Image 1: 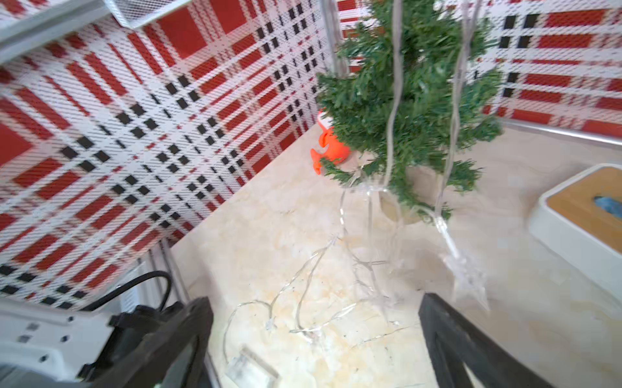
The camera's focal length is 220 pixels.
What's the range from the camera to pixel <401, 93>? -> Roughly 0.255 metres
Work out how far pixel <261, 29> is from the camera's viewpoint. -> Roughly 0.562 metres
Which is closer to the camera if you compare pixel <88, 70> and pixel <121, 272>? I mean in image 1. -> Pixel <88, 70>
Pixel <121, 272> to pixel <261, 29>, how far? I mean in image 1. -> Roughly 0.684 metres
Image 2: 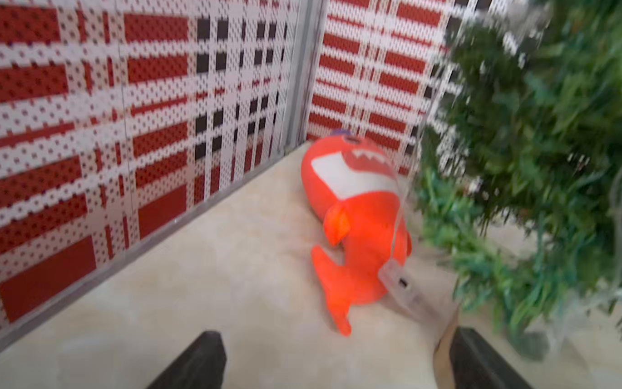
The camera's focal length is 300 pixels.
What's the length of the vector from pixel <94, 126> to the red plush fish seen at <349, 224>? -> Roughly 0.231 metres
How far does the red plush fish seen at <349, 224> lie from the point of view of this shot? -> Roughly 0.298 metres
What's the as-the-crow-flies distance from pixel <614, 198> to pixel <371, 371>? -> Roughly 0.187 metres
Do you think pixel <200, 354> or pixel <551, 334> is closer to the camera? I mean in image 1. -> Pixel <200, 354>
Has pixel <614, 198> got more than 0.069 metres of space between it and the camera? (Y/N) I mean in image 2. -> Y
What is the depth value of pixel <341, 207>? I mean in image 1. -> Roughly 0.474 metres
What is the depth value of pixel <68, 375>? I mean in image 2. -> Roughly 0.204 metres
